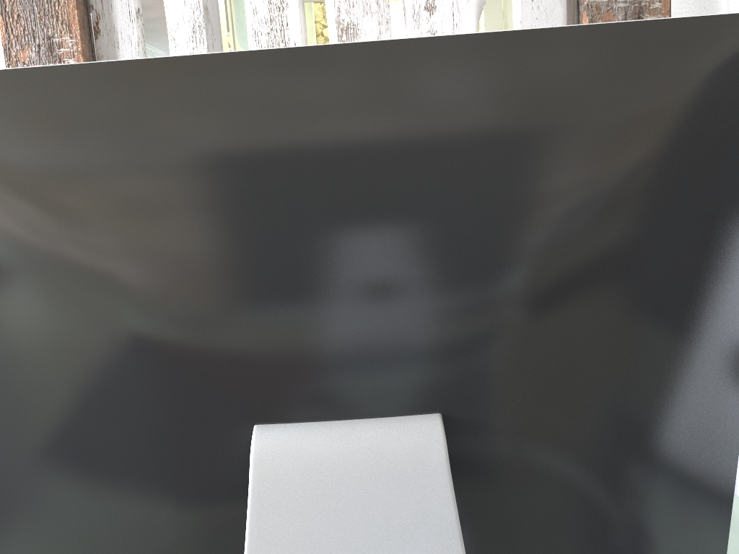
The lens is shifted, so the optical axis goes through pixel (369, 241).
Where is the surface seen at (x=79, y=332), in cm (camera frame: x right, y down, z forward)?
(-16, 5, 35)

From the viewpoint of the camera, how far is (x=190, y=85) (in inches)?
12.8

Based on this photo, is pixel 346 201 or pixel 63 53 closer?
pixel 346 201

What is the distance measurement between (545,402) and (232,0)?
2.30 metres

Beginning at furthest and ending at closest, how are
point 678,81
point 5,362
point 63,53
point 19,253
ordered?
point 63,53
point 5,362
point 19,253
point 678,81

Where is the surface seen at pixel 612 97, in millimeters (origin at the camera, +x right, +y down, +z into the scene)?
(122, -73, 321)

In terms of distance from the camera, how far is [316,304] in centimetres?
34

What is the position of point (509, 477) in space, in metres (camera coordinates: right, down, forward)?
(0.08, 0.14, 0.37)

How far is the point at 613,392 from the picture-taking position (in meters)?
0.36

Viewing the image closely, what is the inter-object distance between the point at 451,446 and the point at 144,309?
187 millimetres

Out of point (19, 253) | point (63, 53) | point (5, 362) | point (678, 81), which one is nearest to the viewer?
point (678, 81)

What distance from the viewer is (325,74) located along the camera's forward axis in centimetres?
32

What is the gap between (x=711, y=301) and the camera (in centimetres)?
36

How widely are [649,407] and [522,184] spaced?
157mm

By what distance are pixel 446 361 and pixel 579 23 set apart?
1.30 meters

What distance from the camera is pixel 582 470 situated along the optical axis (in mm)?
376

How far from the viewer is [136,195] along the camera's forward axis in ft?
1.09

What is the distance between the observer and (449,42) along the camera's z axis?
1.05 feet

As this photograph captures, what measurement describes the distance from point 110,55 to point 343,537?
137 centimetres

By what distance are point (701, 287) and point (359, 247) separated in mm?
191

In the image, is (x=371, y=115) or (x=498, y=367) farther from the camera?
(x=498, y=367)

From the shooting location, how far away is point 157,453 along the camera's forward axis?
0.37m

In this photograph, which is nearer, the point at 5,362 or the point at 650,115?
the point at 650,115
